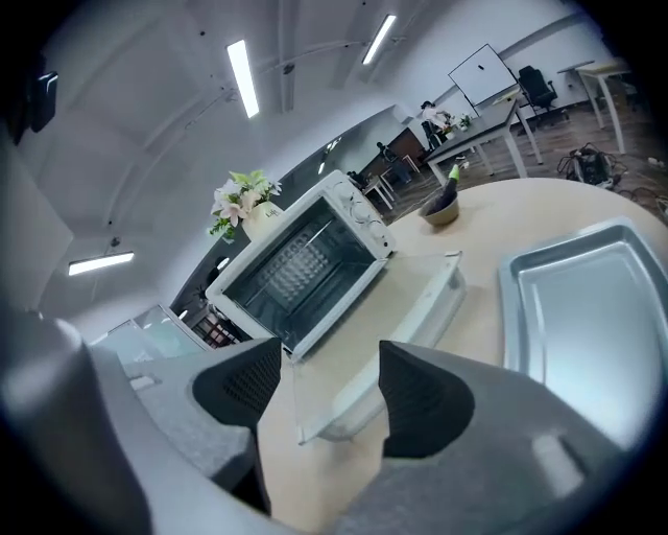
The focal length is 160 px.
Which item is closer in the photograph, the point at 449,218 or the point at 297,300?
the point at 449,218

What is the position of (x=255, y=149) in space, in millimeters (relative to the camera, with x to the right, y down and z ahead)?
(-1581, -2365, 2664)

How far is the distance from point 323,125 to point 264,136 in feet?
4.36

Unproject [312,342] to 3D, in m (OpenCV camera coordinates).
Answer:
(-0.043, 0.175, 0.332)

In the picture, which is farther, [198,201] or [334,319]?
[198,201]

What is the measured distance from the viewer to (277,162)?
9.367ft

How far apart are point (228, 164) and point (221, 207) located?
343.3 cm

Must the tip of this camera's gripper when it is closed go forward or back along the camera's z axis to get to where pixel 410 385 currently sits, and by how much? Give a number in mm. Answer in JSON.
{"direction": "back", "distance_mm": 50}

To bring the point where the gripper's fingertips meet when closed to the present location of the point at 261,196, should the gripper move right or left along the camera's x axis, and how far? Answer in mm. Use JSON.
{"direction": "left", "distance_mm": 186}

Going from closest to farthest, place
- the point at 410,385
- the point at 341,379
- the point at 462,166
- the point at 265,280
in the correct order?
the point at 410,385 → the point at 341,379 → the point at 265,280 → the point at 462,166

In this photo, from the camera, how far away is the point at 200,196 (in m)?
2.54

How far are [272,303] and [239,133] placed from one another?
3.86m

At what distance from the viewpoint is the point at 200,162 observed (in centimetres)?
233.8

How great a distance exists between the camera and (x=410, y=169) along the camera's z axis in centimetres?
424.8

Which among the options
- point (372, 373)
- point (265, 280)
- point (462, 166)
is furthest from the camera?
point (462, 166)

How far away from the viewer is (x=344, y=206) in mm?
363

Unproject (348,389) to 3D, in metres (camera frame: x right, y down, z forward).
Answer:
(0.019, 0.148, 0.157)

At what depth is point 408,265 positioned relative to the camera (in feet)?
1.12

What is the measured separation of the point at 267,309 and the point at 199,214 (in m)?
3.52

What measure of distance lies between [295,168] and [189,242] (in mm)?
2772

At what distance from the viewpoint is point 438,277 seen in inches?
7.48

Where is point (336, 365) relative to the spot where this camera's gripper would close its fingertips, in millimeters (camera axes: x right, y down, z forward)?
(16, 137, 162)

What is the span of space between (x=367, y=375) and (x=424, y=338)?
84 mm

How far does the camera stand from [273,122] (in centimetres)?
262.8

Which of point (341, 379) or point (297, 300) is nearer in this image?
point (341, 379)

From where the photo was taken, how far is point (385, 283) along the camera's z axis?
35.4cm

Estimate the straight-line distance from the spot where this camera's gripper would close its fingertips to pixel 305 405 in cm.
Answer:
24.4
